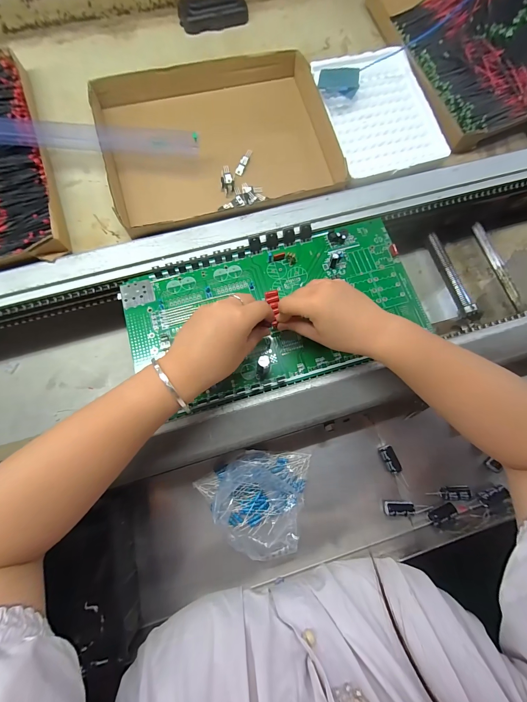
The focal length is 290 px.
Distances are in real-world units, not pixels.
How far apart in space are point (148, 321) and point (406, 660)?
372 millimetres

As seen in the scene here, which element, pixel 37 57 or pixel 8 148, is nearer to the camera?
pixel 8 148

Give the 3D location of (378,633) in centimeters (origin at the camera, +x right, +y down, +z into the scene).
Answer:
(7.9, 19.5, 20.4)

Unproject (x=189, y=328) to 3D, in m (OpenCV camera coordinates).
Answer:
(-0.066, -0.020, 0.264)

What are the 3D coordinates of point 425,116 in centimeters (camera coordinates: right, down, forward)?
(24.2, -35.2, 43.9)

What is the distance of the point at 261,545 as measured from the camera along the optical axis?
0.341m

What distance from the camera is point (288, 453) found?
37.1 cm

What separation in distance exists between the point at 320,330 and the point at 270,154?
30.5 cm

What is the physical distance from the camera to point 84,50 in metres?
0.451

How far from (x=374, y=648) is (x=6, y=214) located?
0.588 m

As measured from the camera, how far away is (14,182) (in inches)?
15.18

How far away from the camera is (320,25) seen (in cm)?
48.4

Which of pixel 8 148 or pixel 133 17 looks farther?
pixel 133 17

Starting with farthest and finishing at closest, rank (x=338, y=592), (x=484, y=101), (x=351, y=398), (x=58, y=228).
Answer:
1. (x=484, y=101)
2. (x=58, y=228)
3. (x=351, y=398)
4. (x=338, y=592)

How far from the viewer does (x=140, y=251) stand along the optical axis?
37.5cm

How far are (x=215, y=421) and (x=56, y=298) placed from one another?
0.257 meters

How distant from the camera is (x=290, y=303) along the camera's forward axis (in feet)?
0.968

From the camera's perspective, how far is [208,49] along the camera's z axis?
1.498 ft

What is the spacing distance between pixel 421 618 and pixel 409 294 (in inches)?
12.77

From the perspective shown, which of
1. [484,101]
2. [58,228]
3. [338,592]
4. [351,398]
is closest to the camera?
[338,592]

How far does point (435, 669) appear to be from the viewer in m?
0.181

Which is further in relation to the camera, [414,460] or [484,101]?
[484,101]

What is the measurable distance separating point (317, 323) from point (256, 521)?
0.787 ft
